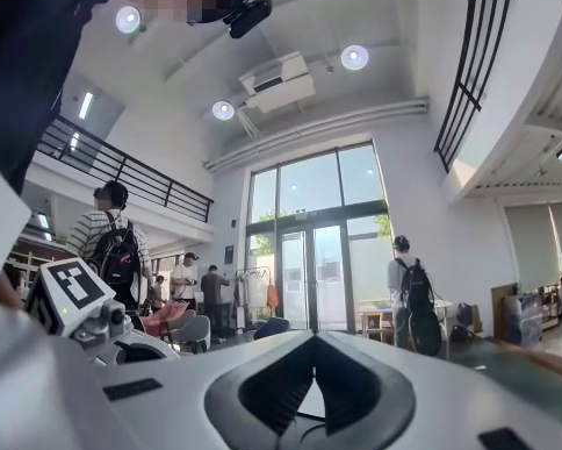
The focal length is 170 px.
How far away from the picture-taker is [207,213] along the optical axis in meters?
5.26

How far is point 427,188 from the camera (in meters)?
2.59

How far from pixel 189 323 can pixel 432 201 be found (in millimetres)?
4122

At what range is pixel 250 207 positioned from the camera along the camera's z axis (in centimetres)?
493.1

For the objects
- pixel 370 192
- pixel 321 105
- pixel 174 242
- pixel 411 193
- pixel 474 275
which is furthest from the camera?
pixel 174 242

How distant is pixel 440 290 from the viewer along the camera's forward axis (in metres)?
2.02

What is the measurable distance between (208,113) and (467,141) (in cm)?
614.8

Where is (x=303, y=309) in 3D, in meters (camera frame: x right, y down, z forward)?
(0.426, 1.766, 3.371)

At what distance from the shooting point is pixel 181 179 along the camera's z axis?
461.7cm

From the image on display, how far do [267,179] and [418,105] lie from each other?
13.944ft

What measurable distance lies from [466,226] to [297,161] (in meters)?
4.19

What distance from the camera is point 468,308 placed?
4.910 feet

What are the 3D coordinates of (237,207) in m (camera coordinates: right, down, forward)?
(-1.167, -0.469, 4.769)

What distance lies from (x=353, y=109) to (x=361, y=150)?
1078 millimetres

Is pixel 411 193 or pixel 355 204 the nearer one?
pixel 411 193

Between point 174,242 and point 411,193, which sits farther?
point 174,242

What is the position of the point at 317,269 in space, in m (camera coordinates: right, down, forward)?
(0.747, 0.922, 3.509)

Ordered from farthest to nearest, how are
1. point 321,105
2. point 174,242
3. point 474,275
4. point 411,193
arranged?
1. point 174,242
2. point 321,105
3. point 411,193
4. point 474,275

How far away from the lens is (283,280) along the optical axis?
3.79 metres

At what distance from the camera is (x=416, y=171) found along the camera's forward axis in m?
2.80

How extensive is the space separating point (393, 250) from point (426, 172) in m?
1.74

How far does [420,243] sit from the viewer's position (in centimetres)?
242.6

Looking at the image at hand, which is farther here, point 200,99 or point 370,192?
point 200,99
